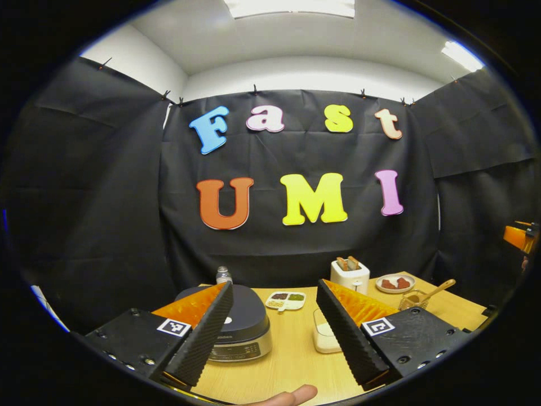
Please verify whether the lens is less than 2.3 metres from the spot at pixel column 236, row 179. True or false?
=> True.
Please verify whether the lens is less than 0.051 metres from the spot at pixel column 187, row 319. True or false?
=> False.
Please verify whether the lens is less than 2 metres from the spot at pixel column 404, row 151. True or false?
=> True.
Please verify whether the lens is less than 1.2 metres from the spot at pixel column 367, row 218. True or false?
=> True.
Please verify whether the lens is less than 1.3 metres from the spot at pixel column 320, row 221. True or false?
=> True.
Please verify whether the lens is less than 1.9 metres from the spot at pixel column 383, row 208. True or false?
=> True.
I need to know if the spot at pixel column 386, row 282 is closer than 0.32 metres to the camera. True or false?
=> False.
